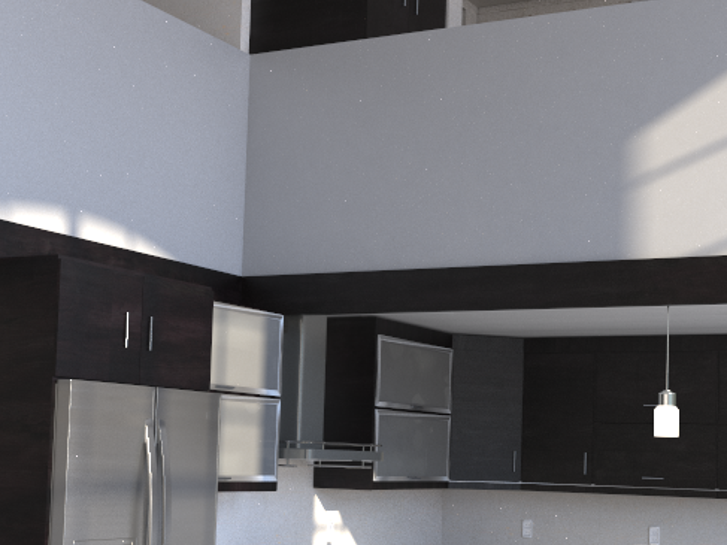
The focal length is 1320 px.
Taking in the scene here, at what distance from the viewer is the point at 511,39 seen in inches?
234

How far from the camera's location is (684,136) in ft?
18.0

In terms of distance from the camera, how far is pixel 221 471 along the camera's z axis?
569cm

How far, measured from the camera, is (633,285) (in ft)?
18.0

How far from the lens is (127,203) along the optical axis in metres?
5.77

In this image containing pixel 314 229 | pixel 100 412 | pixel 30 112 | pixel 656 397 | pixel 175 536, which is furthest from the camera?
pixel 656 397

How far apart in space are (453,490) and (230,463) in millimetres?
2863

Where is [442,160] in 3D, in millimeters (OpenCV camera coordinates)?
(359, -503, 6030)

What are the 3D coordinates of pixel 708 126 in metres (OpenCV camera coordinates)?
(1.41, -0.60, 5.44)

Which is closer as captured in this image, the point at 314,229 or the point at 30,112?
the point at 30,112

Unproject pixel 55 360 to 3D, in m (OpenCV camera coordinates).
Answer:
(-1.03, 0.30, 4.46)

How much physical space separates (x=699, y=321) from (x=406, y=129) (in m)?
1.87

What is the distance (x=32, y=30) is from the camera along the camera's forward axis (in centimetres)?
532

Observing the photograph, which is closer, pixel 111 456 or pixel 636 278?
pixel 111 456

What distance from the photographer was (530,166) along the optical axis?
5.81 metres

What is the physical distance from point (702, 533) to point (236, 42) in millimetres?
3781

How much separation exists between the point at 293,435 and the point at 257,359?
579 mm

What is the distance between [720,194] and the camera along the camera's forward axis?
17.6 ft

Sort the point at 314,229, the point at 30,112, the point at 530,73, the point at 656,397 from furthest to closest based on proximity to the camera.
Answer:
1. the point at 656,397
2. the point at 314,229
3. the point at 530,73
4. the point at 30,112

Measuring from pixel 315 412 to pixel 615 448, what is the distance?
198cm

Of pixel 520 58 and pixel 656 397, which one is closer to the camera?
pixel 520 58

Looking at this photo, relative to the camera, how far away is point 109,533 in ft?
14.9

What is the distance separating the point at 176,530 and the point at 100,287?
0.95m
